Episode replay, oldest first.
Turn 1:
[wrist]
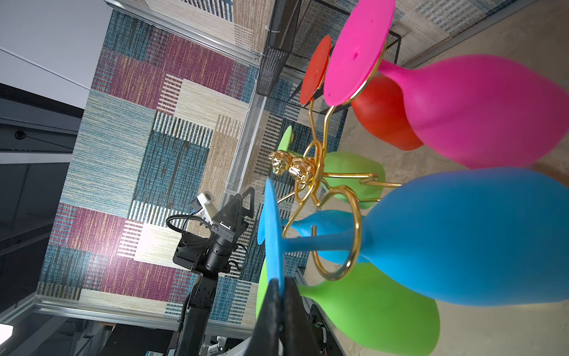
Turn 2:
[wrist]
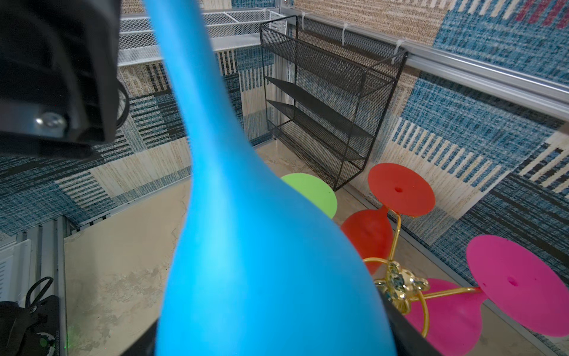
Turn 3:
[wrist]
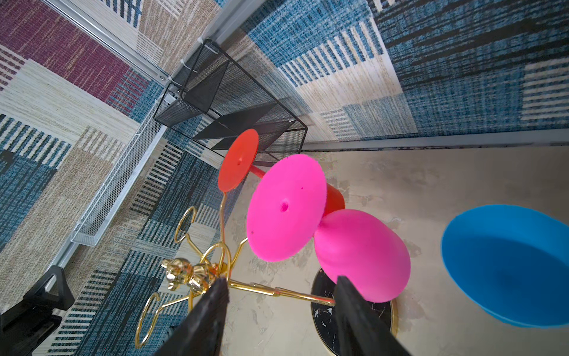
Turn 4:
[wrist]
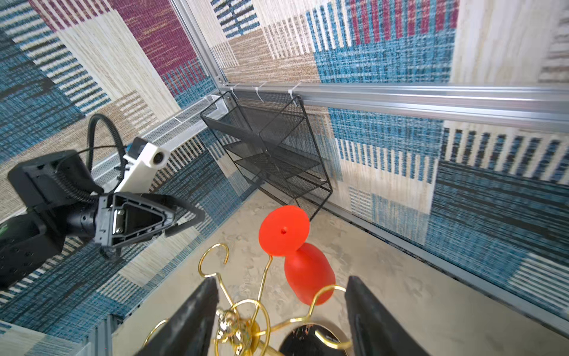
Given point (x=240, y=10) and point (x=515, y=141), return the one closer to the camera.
point (x=515, y=141)
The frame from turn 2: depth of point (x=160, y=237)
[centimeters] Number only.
51.8
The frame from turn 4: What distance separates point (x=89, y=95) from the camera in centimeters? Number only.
51.2
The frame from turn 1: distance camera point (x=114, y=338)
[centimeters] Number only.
80.0
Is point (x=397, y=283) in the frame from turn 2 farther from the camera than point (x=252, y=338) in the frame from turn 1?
yes
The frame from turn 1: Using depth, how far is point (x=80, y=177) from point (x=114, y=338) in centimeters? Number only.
61.3
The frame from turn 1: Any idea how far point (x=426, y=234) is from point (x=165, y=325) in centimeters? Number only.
100.5
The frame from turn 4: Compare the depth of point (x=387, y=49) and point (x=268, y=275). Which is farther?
point (x=268, y=275)
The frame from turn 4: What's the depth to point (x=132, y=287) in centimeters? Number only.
71.1
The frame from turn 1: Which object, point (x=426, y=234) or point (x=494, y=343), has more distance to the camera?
point (x=494, y=343)
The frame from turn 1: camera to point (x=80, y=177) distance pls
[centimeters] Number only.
71.4
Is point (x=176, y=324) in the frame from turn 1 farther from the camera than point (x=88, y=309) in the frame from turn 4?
yes
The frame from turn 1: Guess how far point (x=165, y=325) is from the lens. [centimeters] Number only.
78.3
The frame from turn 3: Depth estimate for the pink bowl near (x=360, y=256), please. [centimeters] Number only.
17.4
